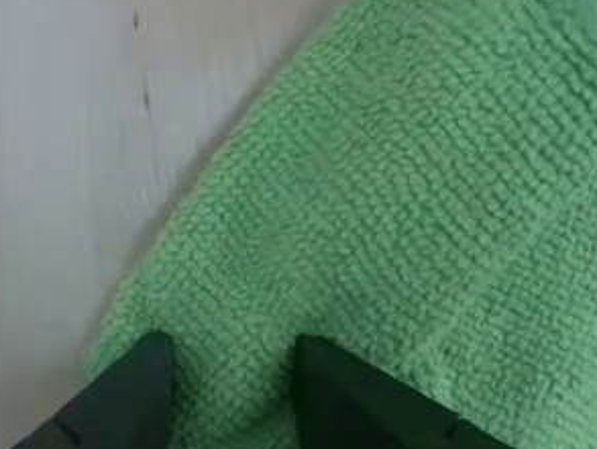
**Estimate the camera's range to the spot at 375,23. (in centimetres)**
~11.3cm

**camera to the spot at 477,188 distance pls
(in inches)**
~4.5in

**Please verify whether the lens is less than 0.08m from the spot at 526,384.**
no

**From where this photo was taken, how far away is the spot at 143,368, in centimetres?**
~8.6cm

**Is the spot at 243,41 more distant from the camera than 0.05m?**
yes

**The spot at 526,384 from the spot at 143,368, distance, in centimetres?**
~6.9cm

